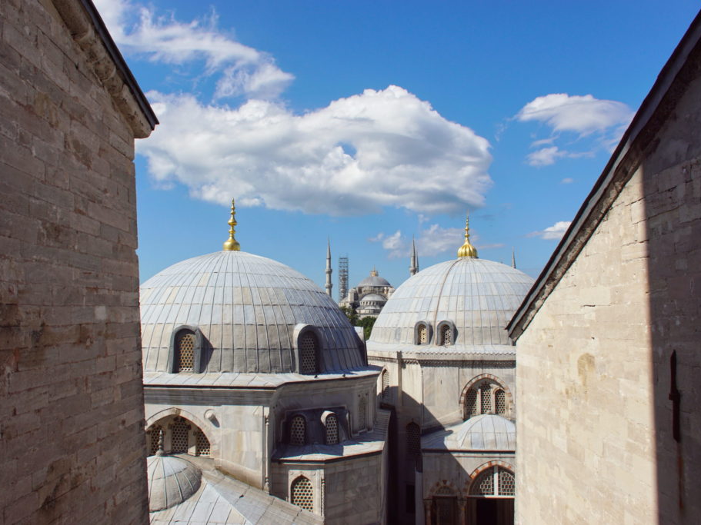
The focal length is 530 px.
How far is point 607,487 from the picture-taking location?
538 centimetres

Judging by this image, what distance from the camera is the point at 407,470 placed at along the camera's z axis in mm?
19912

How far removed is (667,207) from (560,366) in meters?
2.53

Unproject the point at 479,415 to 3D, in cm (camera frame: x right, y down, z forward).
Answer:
(451, 535, 1859)

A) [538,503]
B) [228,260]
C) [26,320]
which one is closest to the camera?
[26,320]

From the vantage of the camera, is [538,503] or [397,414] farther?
[397,414]

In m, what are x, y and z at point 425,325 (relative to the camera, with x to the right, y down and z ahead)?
(2.97, 2.49, 20.96)

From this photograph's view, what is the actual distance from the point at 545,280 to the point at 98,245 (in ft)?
16.7

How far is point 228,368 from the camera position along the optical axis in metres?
13.3

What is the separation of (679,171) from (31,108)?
4.90 m

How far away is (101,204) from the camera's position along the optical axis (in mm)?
4418

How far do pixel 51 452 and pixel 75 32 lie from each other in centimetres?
314

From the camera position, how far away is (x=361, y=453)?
12985 mm

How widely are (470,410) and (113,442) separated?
54.3ft

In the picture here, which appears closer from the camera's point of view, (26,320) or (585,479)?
(26,320)

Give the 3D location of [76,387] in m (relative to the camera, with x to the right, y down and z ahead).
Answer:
(-2.04, 0.94, 3.90)

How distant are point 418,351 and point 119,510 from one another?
16022mm

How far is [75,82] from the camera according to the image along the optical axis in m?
4.12

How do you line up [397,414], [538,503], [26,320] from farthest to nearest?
1. [397,414]
2. [538,503]
3. [26,320]

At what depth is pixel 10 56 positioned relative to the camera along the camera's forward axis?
130 inches

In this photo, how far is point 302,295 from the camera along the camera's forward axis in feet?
52.1

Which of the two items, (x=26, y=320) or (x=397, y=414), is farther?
(x=397, y=414)

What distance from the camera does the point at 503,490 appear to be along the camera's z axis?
16.4m
